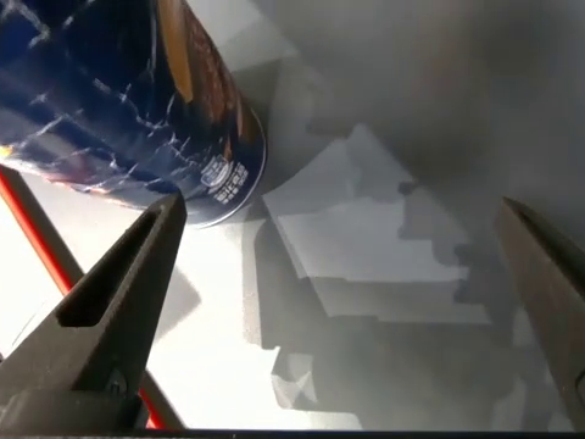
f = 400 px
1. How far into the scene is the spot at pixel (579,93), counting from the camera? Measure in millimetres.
The spot at pixel (579,93) has a depth from the camera of 179 mm.
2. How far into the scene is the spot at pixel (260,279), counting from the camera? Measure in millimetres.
The spot at pixel (260,279) has a depth from the camera of 181 mm.
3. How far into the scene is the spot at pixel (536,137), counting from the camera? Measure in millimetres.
The spot at pixel (536,137) has a depth from the camera of 177 mm.
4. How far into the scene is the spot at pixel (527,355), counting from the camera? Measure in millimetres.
The spot at pixel (527,355) has a depth from the camera of 158 mm.
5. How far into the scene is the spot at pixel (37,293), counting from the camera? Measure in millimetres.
The spot at pixel (37,293) has a depth from the camera of 196 mm.
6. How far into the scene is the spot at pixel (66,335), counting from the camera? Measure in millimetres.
The spot at pixel (66,335) has a depth from the camera of 75 mm.
